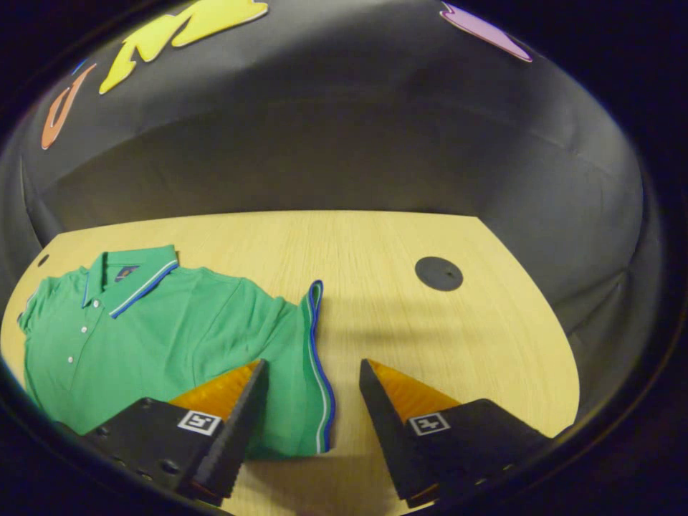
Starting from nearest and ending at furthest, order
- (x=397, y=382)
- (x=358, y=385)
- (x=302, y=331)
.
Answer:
(x=397, y=382)
(x=358, y=385)
(x=302, y=331)

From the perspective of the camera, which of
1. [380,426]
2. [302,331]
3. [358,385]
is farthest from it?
[302,331]

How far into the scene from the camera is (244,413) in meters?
0.074

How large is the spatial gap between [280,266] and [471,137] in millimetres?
304

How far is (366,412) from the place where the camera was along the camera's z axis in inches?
4.66

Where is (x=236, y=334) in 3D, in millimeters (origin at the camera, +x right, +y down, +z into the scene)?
(-85, 70, 161)

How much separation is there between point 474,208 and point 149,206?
55.7 cm

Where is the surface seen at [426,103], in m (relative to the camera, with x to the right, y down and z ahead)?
(0.104, -0.202, 0.195)

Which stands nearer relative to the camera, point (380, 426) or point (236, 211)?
point (380, 426)

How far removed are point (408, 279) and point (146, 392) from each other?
0.260 metres

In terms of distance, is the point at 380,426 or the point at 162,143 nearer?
the point at 380,426

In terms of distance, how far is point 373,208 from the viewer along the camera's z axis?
0.338m

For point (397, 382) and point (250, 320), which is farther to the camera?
point (250, 320)

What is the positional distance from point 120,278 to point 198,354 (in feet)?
0.591

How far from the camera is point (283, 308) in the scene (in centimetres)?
18.5

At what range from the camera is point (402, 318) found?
183mm

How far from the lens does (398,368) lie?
0.145m

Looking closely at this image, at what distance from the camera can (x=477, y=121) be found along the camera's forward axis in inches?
8.02

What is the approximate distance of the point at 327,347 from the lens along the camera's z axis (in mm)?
158

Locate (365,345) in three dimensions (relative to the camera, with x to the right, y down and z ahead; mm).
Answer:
(17, 74, 161)

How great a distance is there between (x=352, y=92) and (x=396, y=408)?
301mm

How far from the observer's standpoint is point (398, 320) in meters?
0.181

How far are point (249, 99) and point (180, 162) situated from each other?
143 mm
